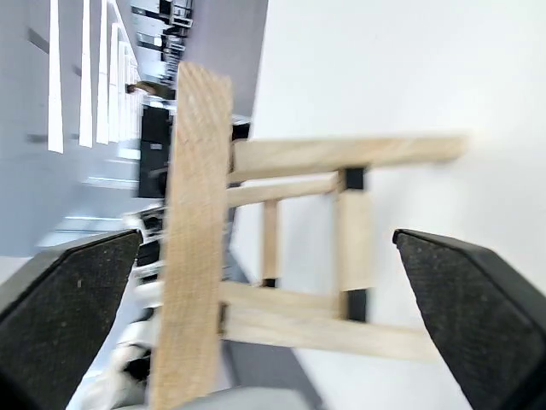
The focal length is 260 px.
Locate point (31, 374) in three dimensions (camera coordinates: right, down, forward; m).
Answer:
(-0.055, 0.035, 0.059)

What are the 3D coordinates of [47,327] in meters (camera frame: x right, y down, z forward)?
(-0.053, 0.025, 0.062)

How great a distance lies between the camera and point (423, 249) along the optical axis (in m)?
0.083

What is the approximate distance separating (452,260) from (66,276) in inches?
3.96

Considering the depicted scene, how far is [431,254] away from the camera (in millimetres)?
79

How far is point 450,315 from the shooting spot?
73 millimetres

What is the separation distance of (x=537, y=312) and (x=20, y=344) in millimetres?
108

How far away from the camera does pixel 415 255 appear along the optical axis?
0.086 meters

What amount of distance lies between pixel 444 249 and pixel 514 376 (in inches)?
1.23

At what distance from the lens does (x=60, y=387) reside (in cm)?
6.8

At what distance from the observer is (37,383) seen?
0.060 m

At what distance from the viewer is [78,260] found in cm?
6.8

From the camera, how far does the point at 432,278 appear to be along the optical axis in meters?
0.081

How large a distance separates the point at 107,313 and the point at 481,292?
108 millimetres

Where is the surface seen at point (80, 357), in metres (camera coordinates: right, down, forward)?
(-0.054, 0.039, 0.074)

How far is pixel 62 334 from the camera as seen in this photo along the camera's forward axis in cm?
6.7
